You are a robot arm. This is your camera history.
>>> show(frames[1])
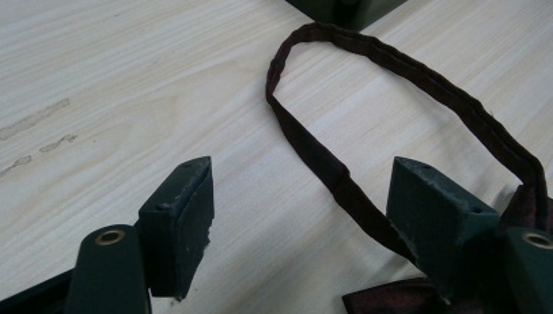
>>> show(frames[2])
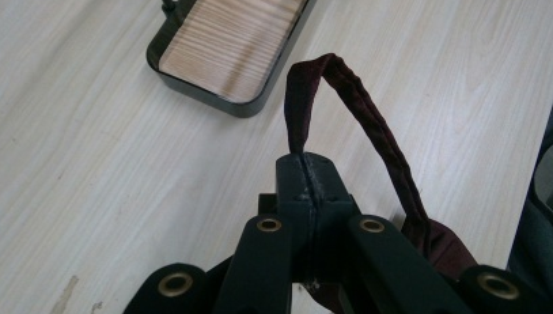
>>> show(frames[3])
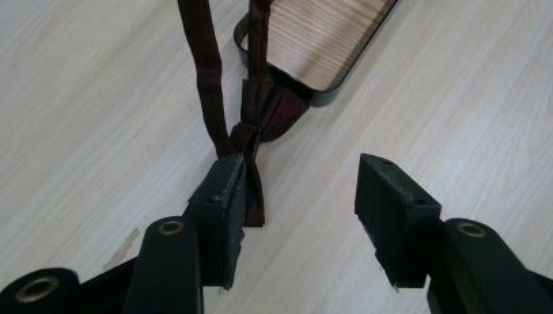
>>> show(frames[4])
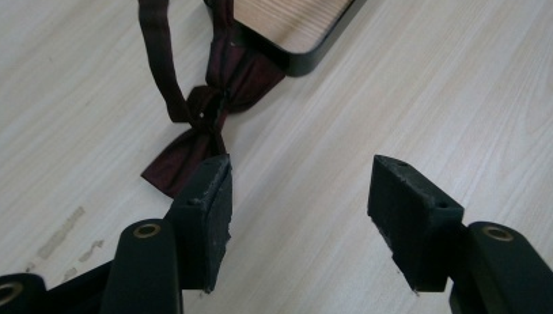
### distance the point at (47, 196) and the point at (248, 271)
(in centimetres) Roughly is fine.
about 15 centimetres

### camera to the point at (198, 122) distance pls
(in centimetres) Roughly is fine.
about 17 centimetres

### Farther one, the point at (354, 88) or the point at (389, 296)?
the point at (354, 88)

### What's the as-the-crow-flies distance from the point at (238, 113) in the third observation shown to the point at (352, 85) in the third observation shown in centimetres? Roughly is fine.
about 10 centimetres

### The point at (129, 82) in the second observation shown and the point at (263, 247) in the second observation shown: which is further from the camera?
the point at (129, 82) in the second observation shown

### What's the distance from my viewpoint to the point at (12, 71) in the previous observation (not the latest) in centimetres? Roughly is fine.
about 27 centimetres

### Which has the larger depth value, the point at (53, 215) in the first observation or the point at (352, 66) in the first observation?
the point at (352, 66) in the first observation

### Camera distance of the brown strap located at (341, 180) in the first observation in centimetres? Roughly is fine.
about 15 centimetres

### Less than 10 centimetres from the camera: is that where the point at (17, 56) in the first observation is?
no

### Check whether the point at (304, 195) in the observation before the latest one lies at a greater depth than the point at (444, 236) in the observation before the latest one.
yes

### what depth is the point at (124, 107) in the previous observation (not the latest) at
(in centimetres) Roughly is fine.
about 26 centimetres

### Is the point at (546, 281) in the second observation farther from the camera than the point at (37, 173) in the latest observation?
yes

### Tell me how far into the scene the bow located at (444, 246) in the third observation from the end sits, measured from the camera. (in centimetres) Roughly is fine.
about 22 centimetres

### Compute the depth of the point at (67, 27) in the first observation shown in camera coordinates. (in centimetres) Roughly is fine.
about 20 centimetres

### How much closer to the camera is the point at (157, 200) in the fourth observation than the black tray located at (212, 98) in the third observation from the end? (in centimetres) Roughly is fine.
3 centimetres

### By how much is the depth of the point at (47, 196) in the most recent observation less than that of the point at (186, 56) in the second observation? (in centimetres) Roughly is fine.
5 centimetres

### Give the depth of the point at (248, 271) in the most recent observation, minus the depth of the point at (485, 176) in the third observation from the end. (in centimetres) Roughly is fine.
-5 centimetres

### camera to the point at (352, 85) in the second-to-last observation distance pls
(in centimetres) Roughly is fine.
about 26 centimetres

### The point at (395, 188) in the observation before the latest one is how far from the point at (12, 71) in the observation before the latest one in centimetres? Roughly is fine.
about 35 centimetres

